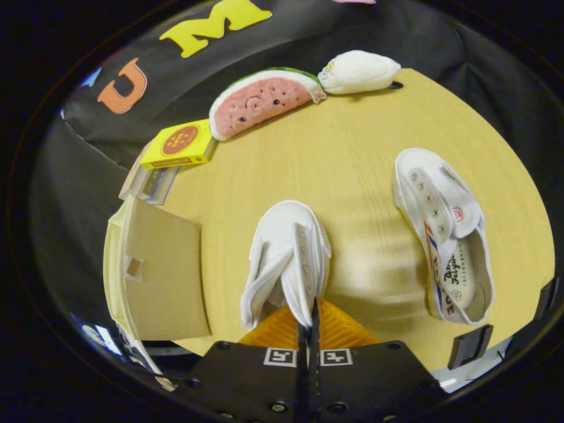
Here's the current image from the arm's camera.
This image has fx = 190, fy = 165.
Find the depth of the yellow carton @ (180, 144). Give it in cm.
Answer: 48.1 cm.
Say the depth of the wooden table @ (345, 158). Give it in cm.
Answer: Around 28.6 cm.
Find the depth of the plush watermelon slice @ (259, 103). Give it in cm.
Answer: Roughly 36.6 cm from the viewpoint.
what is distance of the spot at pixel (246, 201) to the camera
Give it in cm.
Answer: 34.5 cm or so.
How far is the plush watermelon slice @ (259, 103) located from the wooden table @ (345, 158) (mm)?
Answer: It's about 259 mm.
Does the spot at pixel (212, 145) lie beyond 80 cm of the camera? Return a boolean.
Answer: false
